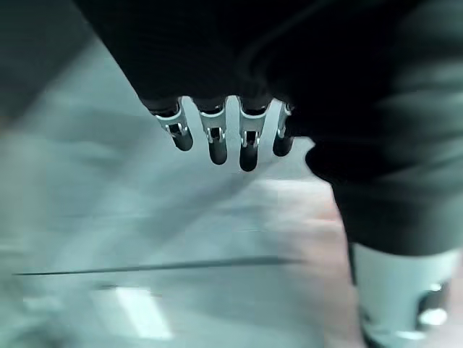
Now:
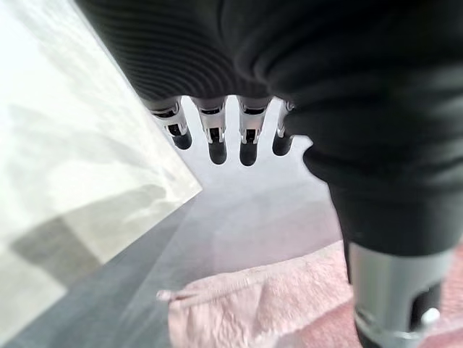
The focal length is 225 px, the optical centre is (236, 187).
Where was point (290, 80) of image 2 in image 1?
on the gripper
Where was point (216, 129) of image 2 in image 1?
on the gripper
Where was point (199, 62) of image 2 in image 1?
on the gripper
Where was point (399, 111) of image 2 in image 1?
on the gripper
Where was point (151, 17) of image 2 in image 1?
on the gripper
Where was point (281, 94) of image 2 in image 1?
on the gripper
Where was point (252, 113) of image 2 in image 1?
on the gripper
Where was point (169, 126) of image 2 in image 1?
on the gripper
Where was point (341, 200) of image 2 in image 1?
on the gripper
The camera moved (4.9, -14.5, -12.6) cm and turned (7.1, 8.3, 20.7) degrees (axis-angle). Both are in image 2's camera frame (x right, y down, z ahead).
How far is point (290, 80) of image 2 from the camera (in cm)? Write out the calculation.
In image 1: it moves with the camera, so can't triangulate
Estimated depth ≈ 5.3 cm
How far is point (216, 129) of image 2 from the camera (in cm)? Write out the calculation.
In image 1: it moves with the camera, so can't triangulate
Estimated depth ≈ 14.7 cm
